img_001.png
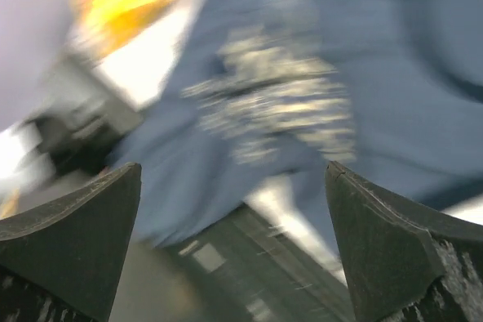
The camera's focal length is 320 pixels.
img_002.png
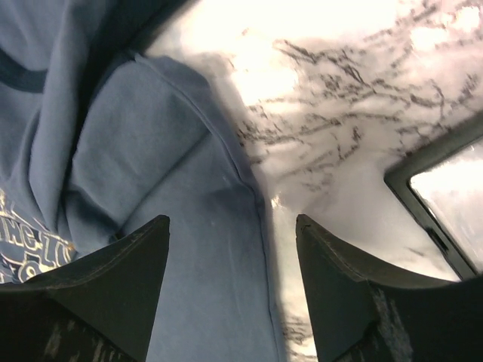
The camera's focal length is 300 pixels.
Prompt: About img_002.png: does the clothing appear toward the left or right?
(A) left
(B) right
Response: A

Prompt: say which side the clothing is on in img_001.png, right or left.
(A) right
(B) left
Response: A

